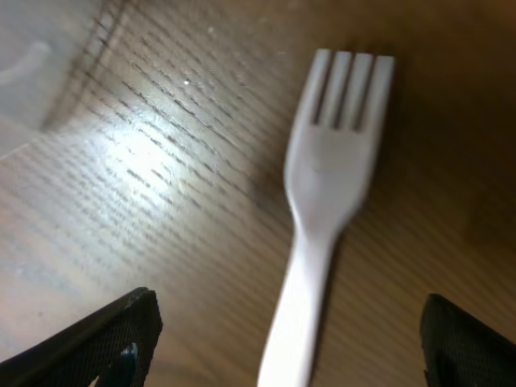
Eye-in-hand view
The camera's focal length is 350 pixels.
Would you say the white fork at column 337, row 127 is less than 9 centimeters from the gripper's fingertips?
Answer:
yes
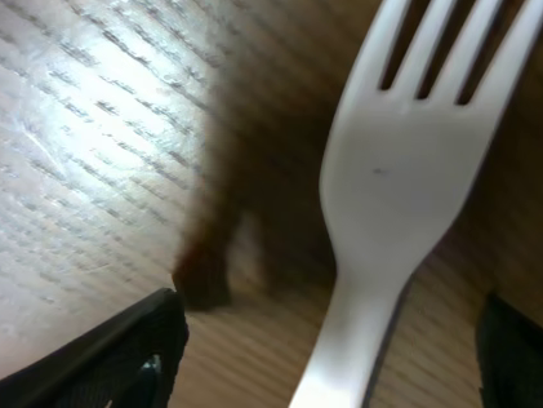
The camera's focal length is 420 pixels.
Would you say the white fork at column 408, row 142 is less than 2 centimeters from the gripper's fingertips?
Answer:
no
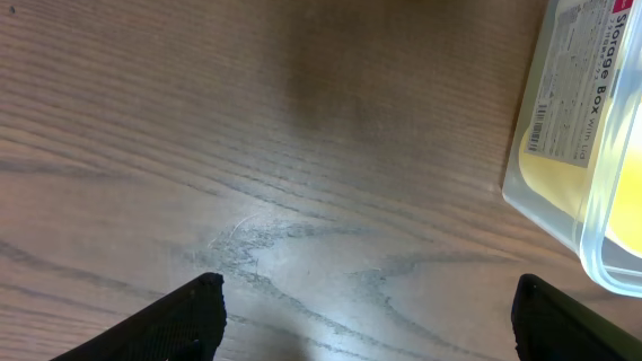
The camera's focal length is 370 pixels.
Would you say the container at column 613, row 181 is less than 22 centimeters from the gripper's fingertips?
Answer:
yes
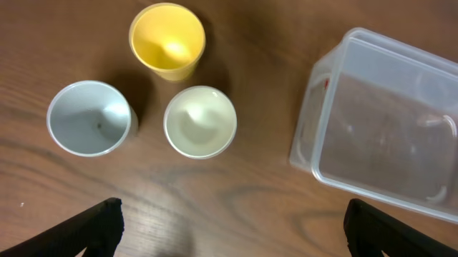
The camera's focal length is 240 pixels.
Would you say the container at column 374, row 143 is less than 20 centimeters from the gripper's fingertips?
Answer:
no
